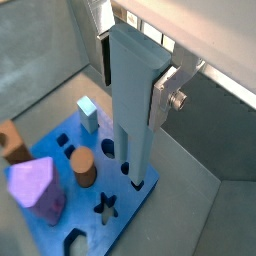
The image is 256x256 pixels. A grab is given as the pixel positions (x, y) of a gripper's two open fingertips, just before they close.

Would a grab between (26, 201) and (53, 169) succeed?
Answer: No

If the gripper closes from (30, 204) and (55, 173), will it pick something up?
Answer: No

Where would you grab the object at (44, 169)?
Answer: [[19, 217], [63, 162]]

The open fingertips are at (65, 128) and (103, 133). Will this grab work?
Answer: No

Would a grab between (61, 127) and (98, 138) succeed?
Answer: No

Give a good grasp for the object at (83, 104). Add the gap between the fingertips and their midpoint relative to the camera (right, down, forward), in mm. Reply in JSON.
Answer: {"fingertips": [[69, 118], [107, 117]], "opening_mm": 85, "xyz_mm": [-84, -17, 358]}

